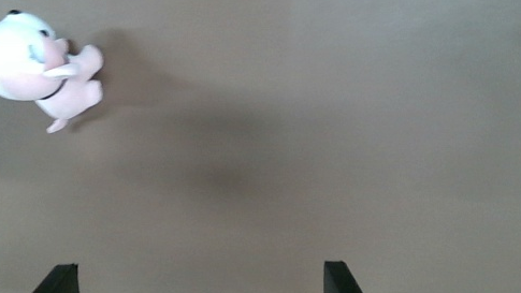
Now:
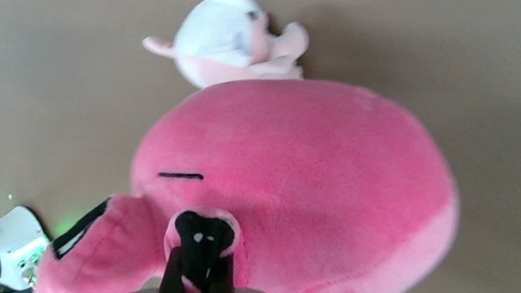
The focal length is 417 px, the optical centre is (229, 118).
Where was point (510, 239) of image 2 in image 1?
[269, 190]
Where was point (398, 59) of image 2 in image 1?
[172, 66]
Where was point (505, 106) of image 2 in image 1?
[246, 91]
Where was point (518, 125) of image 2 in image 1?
[257, 103]
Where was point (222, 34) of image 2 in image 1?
[17, 47]
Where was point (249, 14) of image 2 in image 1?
[42, 32]
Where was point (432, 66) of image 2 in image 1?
[196, 68]
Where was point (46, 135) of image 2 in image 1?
out of view
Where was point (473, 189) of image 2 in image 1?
[239, 157]
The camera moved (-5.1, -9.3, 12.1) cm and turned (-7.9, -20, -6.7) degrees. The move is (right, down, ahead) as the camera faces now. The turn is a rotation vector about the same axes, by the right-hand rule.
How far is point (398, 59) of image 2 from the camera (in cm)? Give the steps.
Same point in image 1: (172, 66)
Lens distortion: small
Without the rotation = (172, 66) rotated by (7.9, 20, 6.7) degrees = (330, 7)
Disparity in x = 330 − 398 = -68 px
Pixels from centre = 330 − 229 = 101 px
Depth = (focal length × move right − pixels from centre × move ahead) ÷ disparity = (417 × (-5.1) − 101 × 12.1) ÷ (-68) = (-2126.7 − 1222.1) ÷ (-68) = -3348.8 ÷ (-68) = 49.2 cm
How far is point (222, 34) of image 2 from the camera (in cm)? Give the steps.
Same point in image 1: (17, 47)
Lens distortion: small
Without the rotation = (17, 47) rotated by (7.9, 20, 6.7) degrees = (186, -19)
Disparity in y = -19 − 34 = -53 px
Pixels from centre = -19 − 118 = -137 px
Depth = (focal length × move down − pixels from centre × move ahead) ÷ disparity = (417 × (-9.3) − (-137) × 12.1) ÷ (-53) = (-3878.1 − (-1657.7)) ÷ (-53) = -2220.4 ÷ (-53) = 41.9 cm
